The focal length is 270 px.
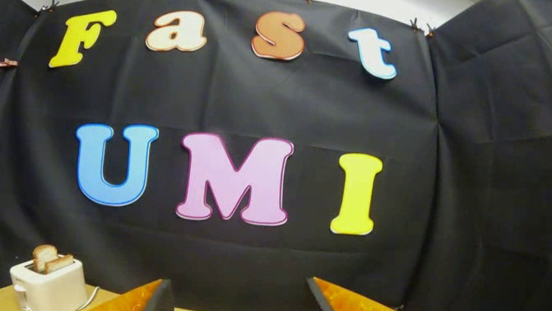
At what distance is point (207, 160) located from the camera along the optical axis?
2.686ft

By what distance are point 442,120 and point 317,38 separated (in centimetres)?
61.5

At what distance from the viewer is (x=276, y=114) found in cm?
87.3

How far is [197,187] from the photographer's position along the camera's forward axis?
2.636 ft

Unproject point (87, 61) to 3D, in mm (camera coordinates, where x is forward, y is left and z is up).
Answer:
(832, 738, 458)

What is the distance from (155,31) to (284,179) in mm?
814

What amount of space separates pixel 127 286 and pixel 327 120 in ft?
3.136

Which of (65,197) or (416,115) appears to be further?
(416,115)

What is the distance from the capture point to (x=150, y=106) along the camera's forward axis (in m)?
0.829

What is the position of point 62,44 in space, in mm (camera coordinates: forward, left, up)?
(831, 935, 613)

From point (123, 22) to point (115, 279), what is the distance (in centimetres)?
116.9

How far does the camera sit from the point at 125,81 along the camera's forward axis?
2.737ft

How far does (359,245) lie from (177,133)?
0.736m

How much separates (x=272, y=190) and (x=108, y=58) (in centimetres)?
85.0

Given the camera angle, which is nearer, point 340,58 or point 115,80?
point 115,80

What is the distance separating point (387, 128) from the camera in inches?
35.97

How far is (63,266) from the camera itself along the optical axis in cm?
48.7

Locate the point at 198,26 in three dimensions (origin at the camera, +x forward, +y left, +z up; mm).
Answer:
(905, 280, 579)

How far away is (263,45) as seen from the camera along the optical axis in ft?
3.051

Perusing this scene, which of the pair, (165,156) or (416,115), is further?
(416,115)

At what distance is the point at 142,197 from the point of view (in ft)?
2.564
